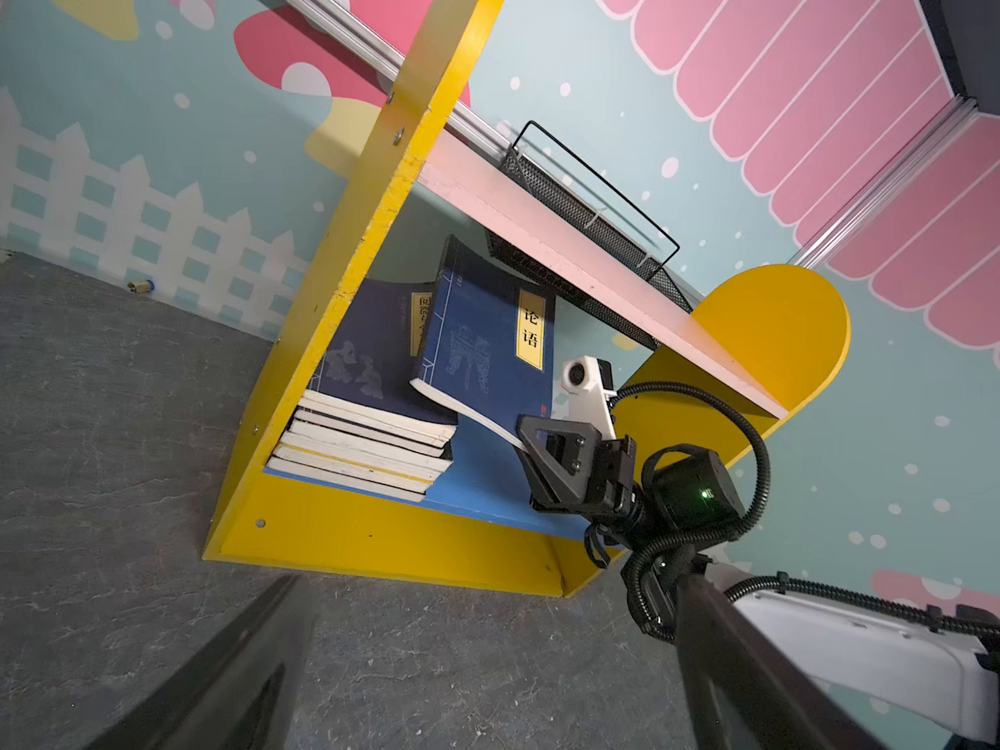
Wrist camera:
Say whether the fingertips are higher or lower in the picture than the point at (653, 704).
higher
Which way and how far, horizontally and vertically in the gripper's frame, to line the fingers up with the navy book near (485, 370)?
1 mm left, 72 mm down
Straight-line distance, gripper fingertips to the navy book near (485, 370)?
255 mm
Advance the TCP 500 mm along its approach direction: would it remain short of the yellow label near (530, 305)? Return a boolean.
false
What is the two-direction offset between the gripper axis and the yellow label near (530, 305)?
46 mm right, 57 mm down
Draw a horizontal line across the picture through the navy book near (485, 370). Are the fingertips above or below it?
below
